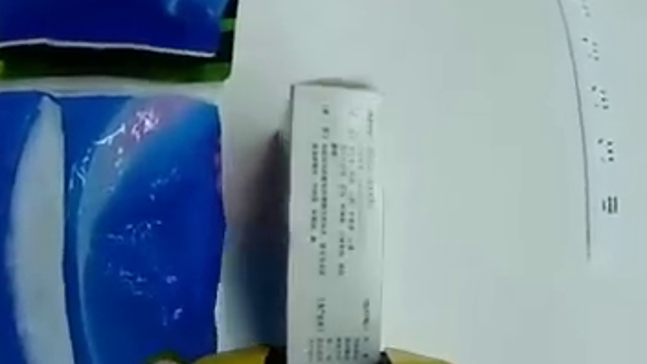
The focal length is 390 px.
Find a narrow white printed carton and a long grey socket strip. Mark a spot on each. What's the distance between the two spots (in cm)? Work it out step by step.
Narrow white printed carton: pixel (331, 247), depth: about 10.0 cm
Long grey socket strip: pixel (596, 92), depth: about 25.4 cm
Difference in the image plane: about 23.1 cm
Depth difference = 25.4 - 10.0 = 15.4 cm
Straight-line distance = sqrt(difference in the image plane^2 + depth difference^2) = sqrt(23.1^2 + 15.4^2) = 27.8 cm
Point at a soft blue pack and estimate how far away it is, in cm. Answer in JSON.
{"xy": [90, 256], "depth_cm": 8.8}
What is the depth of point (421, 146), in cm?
19.2
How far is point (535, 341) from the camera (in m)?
0.209
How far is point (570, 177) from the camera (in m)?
0.231
